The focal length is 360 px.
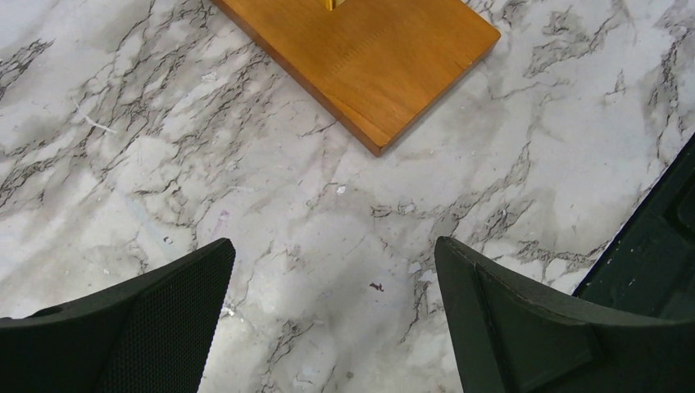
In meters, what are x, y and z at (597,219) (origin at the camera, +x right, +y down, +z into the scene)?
(0.164, 0.012, 0.233)

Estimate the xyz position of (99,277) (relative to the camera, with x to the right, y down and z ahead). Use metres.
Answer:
(-0.153, 0.047, 0.215)

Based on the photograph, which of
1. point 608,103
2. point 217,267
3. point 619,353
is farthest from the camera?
point 608,103

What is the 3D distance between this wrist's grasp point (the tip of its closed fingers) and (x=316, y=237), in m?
0.077

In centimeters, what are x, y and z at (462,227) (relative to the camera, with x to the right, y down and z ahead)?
(7.2, 1.7, 22.9)

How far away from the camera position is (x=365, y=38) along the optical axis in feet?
0.773

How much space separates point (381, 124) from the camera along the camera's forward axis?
0.221m

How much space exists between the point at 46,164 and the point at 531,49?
347 mm

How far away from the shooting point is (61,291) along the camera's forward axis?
212 millimetres

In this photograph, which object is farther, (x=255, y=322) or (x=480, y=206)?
(x=480, y=206)

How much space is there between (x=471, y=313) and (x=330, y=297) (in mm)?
122

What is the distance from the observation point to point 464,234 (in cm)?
22.8

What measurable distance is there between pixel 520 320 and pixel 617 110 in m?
0.250

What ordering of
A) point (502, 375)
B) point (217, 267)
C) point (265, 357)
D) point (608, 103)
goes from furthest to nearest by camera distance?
point (608, 103), point (265, 357), point (217, 267), point (502, 375)

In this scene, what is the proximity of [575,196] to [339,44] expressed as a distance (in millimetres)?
187

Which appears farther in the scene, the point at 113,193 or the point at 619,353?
the point at 113,193

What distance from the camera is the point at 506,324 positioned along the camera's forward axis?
0.278 feet

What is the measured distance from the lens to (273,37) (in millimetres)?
234

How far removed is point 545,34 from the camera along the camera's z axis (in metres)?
0.265

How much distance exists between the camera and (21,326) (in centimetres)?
5.6

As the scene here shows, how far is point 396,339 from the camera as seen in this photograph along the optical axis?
0.212m

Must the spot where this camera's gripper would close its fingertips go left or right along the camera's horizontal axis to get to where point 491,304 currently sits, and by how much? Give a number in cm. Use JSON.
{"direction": "right", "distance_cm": 4.4}

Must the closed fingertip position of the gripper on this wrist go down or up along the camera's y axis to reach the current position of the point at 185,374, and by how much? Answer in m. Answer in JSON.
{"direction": "down", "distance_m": 0.033}

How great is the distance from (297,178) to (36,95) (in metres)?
0.190

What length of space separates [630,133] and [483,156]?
4.31 inches

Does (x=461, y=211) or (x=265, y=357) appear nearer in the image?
(x=265, y=357)

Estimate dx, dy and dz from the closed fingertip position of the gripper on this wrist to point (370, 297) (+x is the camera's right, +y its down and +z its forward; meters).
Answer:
(0.019, 0.040, 0.068)
